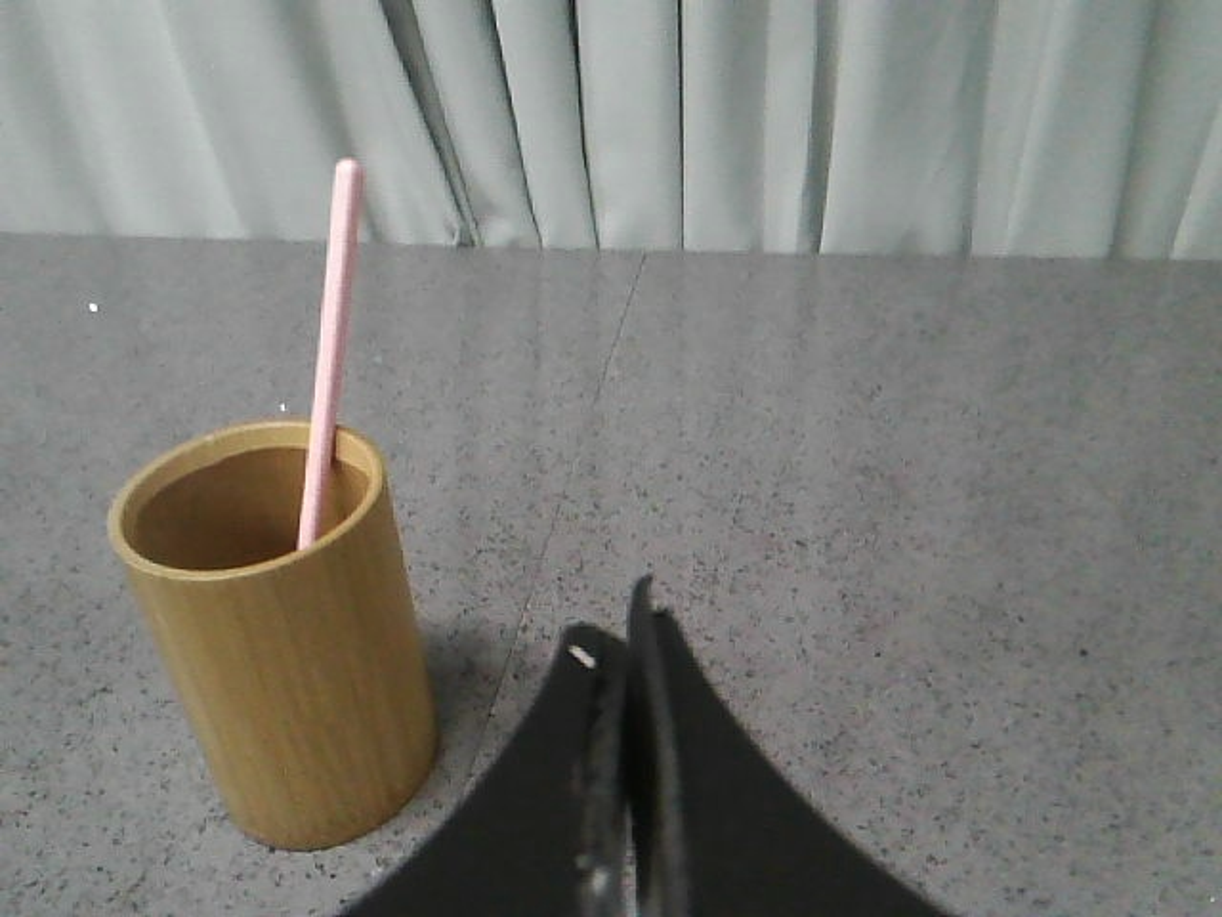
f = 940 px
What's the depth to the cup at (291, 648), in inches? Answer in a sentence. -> From where the picture was taken, the cup at (291, 648) is about 11.0 in away.
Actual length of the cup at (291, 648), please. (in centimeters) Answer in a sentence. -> The span of the cup at (291, 648) along its longest direction is 14.8 cm.
